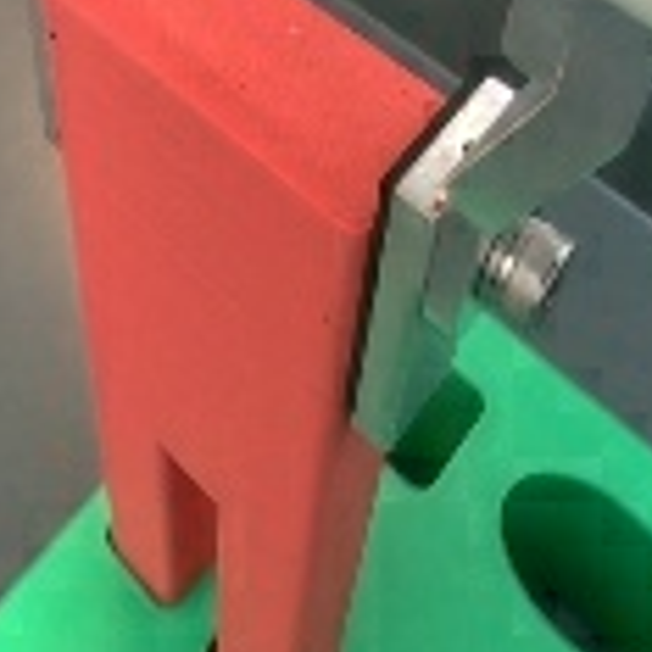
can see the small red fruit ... no
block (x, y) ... (231,259)
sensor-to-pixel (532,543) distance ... 280 mm
